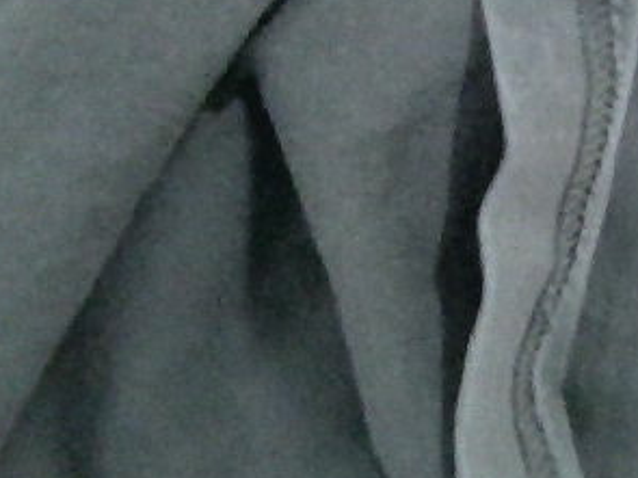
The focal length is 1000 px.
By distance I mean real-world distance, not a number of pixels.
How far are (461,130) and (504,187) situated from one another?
0.014 meters

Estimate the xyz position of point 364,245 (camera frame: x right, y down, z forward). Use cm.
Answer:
(0.7, 0.1, 16.4)

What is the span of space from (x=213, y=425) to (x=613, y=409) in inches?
2.67

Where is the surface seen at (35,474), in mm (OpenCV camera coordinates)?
(-45, 38, 174)

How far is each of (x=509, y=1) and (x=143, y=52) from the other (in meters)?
0.058

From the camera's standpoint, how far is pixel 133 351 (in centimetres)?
17.3

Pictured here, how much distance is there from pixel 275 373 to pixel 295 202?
0.029m

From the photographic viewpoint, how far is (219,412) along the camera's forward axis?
17.5 cm

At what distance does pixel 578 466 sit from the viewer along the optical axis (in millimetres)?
164

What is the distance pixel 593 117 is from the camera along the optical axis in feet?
0.502

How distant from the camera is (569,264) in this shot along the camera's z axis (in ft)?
0.506

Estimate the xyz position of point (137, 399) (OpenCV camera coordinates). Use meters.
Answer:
(-0.029, 0.026, 0.174)

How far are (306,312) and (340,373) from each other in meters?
0.012

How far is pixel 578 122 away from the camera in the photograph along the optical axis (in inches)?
6.04

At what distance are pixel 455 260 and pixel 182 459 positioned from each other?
0.185 feet

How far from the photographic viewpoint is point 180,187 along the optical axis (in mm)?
169

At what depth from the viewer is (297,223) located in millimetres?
174

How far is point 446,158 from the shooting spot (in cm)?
16.4
